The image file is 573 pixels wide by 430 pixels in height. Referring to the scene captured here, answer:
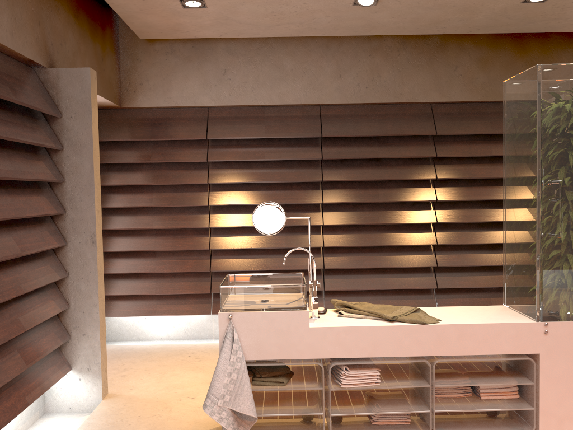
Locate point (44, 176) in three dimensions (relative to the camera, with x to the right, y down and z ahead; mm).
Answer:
(-1323, -210, 2712)

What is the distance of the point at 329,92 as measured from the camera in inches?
169

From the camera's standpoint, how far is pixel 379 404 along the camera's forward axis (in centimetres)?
244

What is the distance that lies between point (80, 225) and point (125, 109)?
5.64 ft

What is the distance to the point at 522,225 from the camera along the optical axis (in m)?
2.46

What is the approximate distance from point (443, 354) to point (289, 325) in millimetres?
743

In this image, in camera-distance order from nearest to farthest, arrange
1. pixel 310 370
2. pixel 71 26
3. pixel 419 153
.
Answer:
pixel 310 370 < pixel 71 26 < pixel 419 153

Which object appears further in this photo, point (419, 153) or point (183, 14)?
point (419, 153)

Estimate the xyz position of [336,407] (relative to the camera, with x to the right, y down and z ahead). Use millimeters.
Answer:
(243, 936, 2409)

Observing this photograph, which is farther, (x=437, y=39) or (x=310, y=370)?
(x=437, y=39)

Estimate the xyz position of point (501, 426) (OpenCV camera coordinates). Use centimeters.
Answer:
(105, 104, 243)

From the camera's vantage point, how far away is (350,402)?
2463mm

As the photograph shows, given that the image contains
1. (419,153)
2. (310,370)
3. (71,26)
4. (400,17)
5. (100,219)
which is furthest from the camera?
(419,153)

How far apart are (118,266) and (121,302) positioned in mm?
318

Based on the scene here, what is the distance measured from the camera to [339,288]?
4299mm

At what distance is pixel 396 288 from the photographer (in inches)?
169

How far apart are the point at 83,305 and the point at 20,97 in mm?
1246

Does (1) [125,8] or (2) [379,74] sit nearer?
(1) [125,8]

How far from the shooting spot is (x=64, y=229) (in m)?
2.97

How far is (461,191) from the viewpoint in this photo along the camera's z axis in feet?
14.1

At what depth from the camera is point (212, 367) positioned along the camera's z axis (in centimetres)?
355

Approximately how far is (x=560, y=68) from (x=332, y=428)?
202 cm

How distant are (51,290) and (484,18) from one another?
11.5 feet
